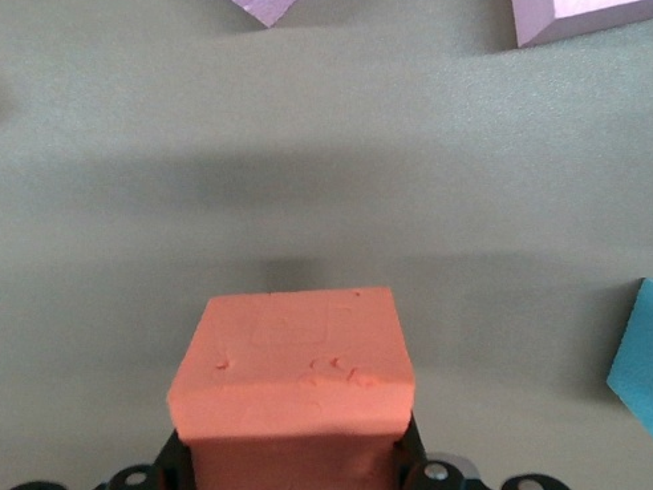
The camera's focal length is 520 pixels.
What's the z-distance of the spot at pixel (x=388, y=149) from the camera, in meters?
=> That's 0.251 m.
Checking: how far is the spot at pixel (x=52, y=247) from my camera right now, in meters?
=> That's 0.290 m.
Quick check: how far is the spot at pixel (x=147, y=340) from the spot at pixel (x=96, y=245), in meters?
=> Just about 0.061 m.
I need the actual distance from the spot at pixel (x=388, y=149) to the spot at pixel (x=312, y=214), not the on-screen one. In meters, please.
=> My estimate is 0.050 m.
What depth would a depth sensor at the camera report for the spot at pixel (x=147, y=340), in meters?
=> 0.294 m from the camera.
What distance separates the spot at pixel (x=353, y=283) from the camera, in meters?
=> About 0.269 m from the camera.
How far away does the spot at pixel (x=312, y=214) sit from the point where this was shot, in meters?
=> Close to 0.264 m.
